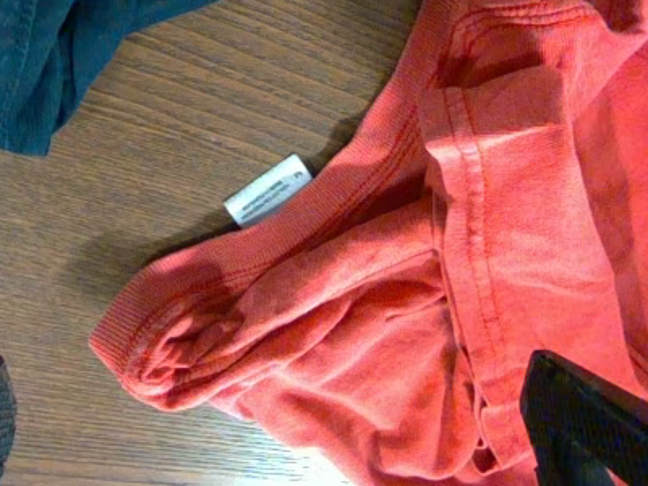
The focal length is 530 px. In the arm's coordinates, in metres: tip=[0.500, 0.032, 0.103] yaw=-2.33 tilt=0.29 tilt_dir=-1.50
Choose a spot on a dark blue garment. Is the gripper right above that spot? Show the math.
Dark blue garment: pixel (125, 0)
Where the gripper would land: (215, 216)
Gap right in the image ≈ -0.026 m
Gap up in the image ≈ 0.073 m
Image right, in the arm's axes = (cos(yaw), sin(yaw)) = (cos(-2.33), sin(-2.33)) = (-0.688, -0.725)
Image up, in the arm's axes = (-sin(yaw), cos(yaw)) = (0.725, -0.688)
Move = gap right × image right + gap up × image up = -0.026 × (-0.688, -0.725) + 0.073 × (0.725, -0.688) = (0.071, -0.031) m
New position = tip + move = (0.500, 0.032) + (0.071, -0.031) = (0.571, 0.001) m
Length of the move = √(0.071² + (-0.031)²) = 0.077 m
Lined up (within 0.02 m)? 0.077 ≥ 0.02, so no
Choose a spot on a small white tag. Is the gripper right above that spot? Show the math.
Small white tag: pixel (269, 190)
Where the gripper would land: (215, 216)
Gap right in the image ≈ 0.021 m
Gap up in the image ≈ 0.009 m
Image right, in the arm's axes = (cos(yaw), sin(yaw)) = (cos(-2.33), sin(-2.33)) = (-0.688, -0.725)
Image up, in the arm's axes = (-sin(yaw), cos(yaw)) = (0.725, -0.688)
Move = gap right × image right + gap up × image up = 0.021 × (-0.688, -0.725) + 0.009 × (0.725, -0.688) = (-0.008, -0.021) m
New position = tip + move = (0.500, 0.032) + (-0.008, -0.021) = (0.492, 0.011) m
Length of the move = √((-0.008)² + (-0.021)²) = 0.022 m
Lined up (within 0.02 m)? 0.022 ≥ 0.02, so no
